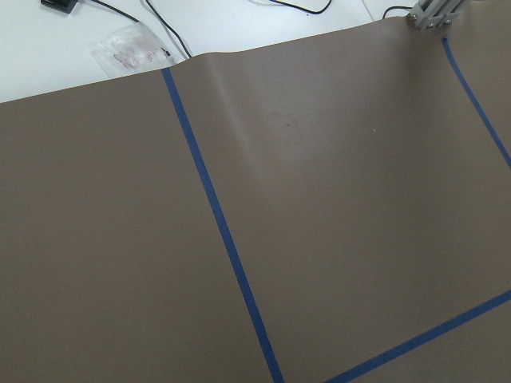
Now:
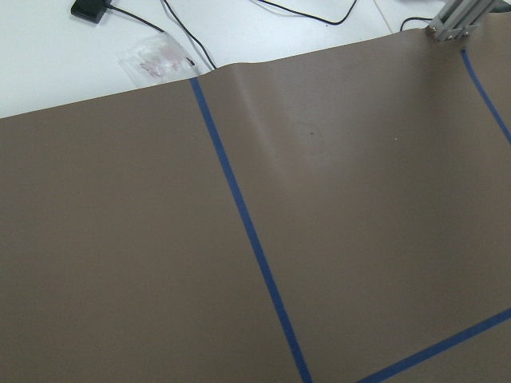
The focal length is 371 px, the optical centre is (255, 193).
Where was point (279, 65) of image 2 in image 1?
[254, 54]
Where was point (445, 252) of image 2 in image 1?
[423, 245]
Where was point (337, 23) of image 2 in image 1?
[318, 12]
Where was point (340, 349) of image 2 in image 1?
[314, 346]
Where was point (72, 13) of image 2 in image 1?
[42, 2]
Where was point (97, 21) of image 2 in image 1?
[68, 11]
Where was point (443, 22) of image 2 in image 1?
[424, 10]
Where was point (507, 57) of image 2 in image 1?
[489, 46]
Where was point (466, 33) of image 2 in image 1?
[448, 21]
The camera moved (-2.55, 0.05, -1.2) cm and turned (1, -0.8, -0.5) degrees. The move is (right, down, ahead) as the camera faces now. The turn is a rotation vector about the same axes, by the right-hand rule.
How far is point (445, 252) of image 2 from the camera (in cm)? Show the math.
Match in image 1: (423, 245)
Lens distortion: small
Without the rotation = (423, 245) rotated by (-1, 0.8, 0.5) degrees = (429, 253)
Parallax in x = 429 - 445 = -16 px
Pixels from centre = 429 - 255 = 174 px
Depth = (focal length × move right - pixels from centre × move ahead) / parallax = (371 × (-2.55) - 174 × (-1.2)) / (-16) = (-946.05 - (-208.8)) / (-16) = -737.25 / (-16) = 46.1 cm
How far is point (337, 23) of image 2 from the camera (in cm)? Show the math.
Match in image 1: (318, 12)
Lens distortion: small
Without the rotation = (318, 12) rotated by (-1, 0.8, 0.5) degrees = (324, 20)
Parallax in x = 324 - 337 = -13 px
Pixels from centre = 324 - 255 = 69 px
Depth = (focal length × move right - pixels from centre × move ahead) / parallax = (371 × (-2.55) - 69 × (-1.2)) / (-13) = (-946.05 - (-82.8)) / (-13) = -863.25 / (-13) = 66.4 cm
